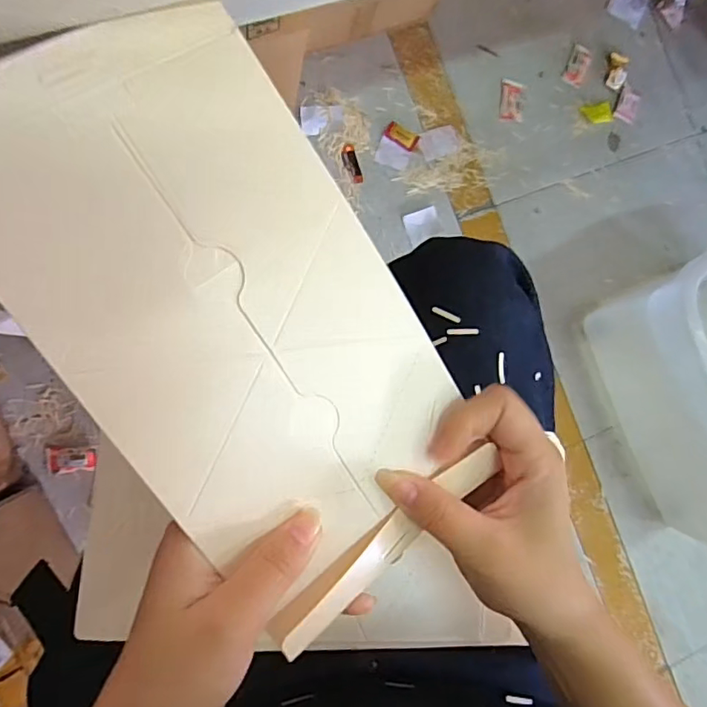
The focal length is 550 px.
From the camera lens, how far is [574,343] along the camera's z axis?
1024mm

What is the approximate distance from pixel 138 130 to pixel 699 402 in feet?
2.553

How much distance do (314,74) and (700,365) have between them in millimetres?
739

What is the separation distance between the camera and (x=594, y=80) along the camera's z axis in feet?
3.347

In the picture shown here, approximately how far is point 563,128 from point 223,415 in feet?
3.317

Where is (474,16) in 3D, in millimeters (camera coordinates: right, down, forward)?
(215, -596, 978)

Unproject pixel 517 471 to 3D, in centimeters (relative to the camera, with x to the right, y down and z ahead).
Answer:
(7.3, 5.3, 24.5)

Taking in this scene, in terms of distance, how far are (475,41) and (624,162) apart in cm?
35.5

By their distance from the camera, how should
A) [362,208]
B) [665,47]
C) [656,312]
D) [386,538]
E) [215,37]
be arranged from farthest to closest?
1. [665,47]
2. [362,208]
3. [656,312]
4. [386,538]
5. [215,37]

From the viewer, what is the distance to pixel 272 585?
204 millimetres

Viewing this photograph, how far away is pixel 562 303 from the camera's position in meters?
1.027

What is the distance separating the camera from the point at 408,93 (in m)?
0.953

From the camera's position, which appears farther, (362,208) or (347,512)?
(362,208)

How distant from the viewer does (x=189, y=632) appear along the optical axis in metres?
0.194

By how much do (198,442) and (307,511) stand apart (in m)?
0.055

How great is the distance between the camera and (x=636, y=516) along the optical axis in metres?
0.990

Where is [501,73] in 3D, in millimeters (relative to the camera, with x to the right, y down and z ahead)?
(267, -504, 995)

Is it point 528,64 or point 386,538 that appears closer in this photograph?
point 386,538

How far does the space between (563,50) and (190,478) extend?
1092 millimetres

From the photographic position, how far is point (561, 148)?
101.2cm

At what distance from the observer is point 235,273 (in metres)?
0.210

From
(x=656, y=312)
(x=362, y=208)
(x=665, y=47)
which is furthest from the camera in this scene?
(x=665, y=47)

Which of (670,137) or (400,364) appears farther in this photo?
(670,137)
